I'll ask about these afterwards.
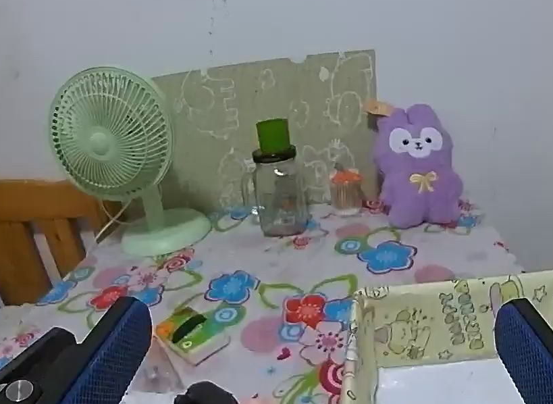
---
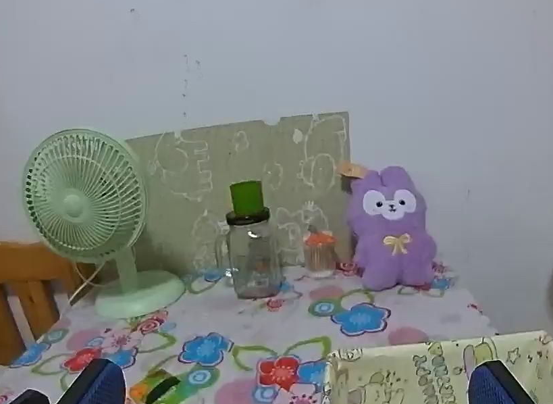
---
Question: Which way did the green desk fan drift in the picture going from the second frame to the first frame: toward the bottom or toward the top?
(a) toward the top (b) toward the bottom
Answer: (a)

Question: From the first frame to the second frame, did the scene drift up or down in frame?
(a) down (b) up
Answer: (a)

